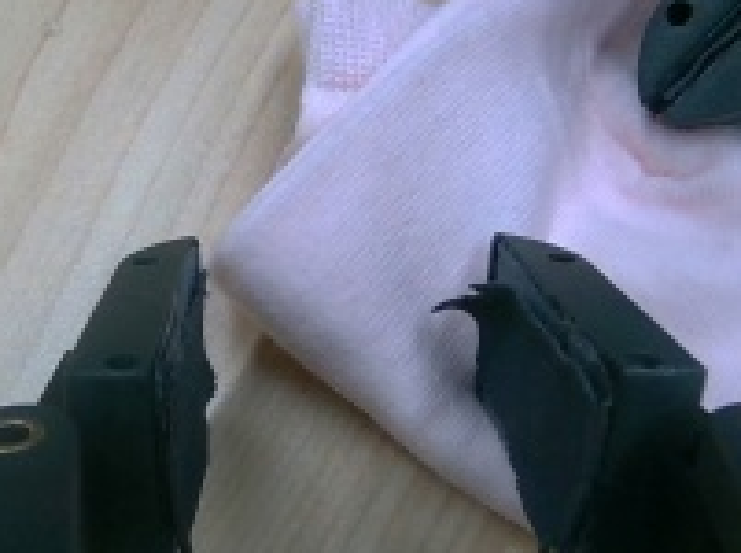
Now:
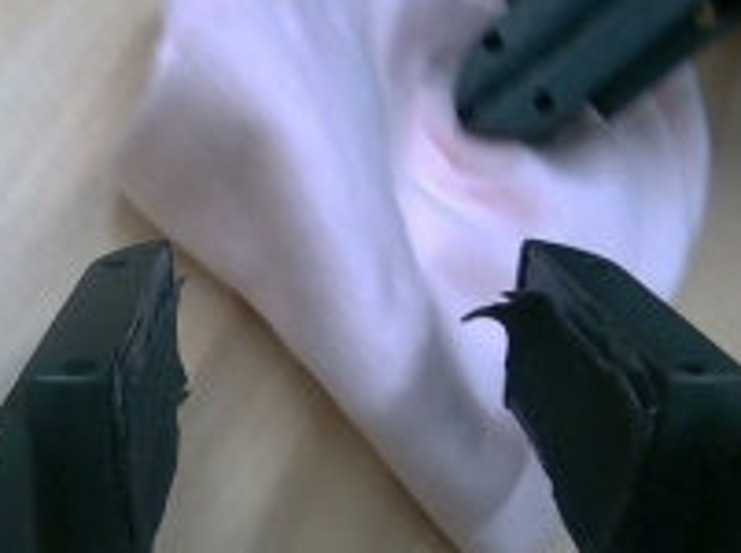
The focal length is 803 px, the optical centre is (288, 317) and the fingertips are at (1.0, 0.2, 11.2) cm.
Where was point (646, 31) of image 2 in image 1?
out of view
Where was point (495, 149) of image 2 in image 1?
[695, 141]
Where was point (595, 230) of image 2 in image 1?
out of view
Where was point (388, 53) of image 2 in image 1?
[547, 47]
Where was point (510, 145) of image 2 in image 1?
[714, 133]
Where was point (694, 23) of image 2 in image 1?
out of view
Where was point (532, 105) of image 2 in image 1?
[740, 77]
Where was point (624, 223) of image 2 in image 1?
out of view
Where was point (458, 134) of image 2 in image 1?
[649, 130]
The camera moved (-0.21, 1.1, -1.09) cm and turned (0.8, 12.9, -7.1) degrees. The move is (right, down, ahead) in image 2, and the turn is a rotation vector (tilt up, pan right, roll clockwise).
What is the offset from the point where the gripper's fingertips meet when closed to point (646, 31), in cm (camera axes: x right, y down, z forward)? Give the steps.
Same point in image 1: out of view, so can't triangulate
Depth ≈ 11.9 cm
Right of the camera = (x − centre x) × depth / focal length = (646 − 288) × 11.9 / 803 = 5.3 cm
Down from the camera = (y − centre y) × depth / focal length = (31 − 317) × 11.9 / 803 = -4.2 cm
Offset = (right, down, depth) − fingertips = (5.3, -4.2, 11.9) − (1.0, 0.2, 11.2) = (4.3, -4.4, 0.7) cm
Between the fingers? no
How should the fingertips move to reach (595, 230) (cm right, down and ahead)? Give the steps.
Same point in image 1: out of view, so can't triangulate
Depth ≈ 11.5 cm
Right of the camera = (x − centre x) × depth / focal length = (595 − 288) × 11.5 / 803 = 4.4 cm
Down from the camera = (y − centre y) × depth / focal length = (230 − 317) × 11.5 / 803 = -1.2 cm
Offset = (right, down, depth) − fingertips = (4.4, -1.2, 11.5) − (1.0, 0.2, 11.2) = (3.4, -1.4, 0.3) cm
Between the fingers? maybe
